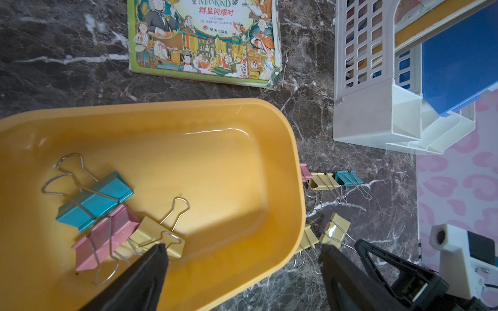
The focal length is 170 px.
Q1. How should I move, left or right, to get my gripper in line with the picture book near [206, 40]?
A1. Left.

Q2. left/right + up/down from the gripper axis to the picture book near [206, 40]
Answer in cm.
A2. 4.4 cm to the left / 10.9 cm up.

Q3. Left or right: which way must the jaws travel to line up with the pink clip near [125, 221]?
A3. Left.

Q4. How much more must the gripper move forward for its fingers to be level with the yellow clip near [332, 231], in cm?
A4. 14.1 cm.

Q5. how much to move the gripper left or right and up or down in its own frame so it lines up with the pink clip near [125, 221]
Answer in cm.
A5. 10.5 cm to the left / 3.3 cm down.

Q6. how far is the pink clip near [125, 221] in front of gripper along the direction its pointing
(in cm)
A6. 5.2 cm.

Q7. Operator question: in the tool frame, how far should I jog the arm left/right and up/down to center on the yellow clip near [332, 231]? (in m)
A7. 0.149 m to the right / 0.148 m down.

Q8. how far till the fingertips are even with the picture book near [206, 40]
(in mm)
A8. 186 mm.

